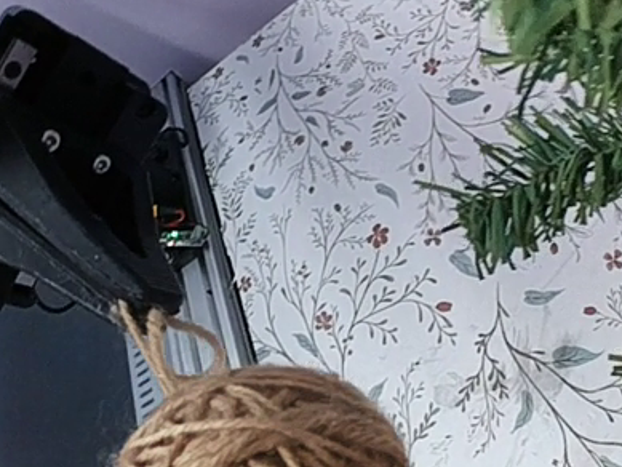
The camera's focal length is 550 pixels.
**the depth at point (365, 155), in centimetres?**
Approx. 46.1 centimetres.

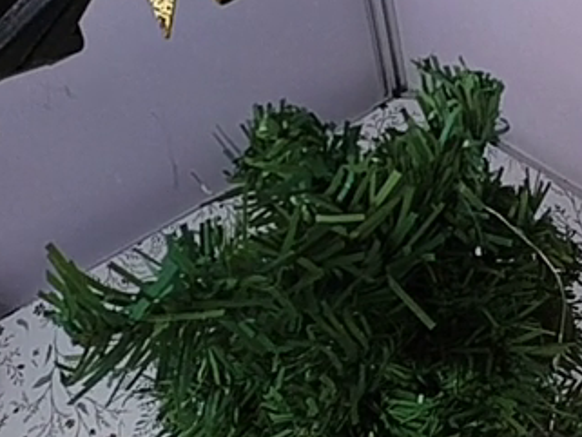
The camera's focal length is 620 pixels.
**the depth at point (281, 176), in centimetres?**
Approx. 19.1 centimetres.

